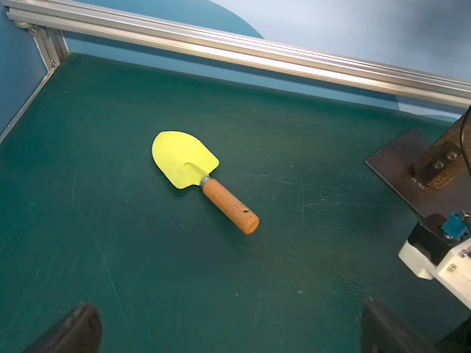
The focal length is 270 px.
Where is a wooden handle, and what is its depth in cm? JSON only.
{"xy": [224, 200], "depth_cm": 31.1}
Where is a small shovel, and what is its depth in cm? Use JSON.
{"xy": [185, 160], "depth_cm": 35.9}
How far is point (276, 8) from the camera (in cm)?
41.0
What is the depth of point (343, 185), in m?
0.376
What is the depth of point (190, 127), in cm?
40.2
